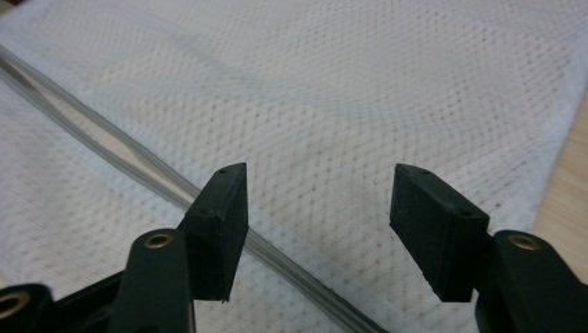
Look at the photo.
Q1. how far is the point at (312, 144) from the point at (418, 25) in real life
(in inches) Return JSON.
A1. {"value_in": 5.5}

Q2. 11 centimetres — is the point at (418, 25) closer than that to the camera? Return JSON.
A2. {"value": false}

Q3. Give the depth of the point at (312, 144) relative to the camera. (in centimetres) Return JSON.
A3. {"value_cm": 16.9}

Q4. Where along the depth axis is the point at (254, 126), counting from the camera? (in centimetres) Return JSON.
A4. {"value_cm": 17.6}

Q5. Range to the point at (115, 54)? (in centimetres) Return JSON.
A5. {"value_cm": 22.5}

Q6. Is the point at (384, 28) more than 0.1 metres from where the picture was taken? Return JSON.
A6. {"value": true}

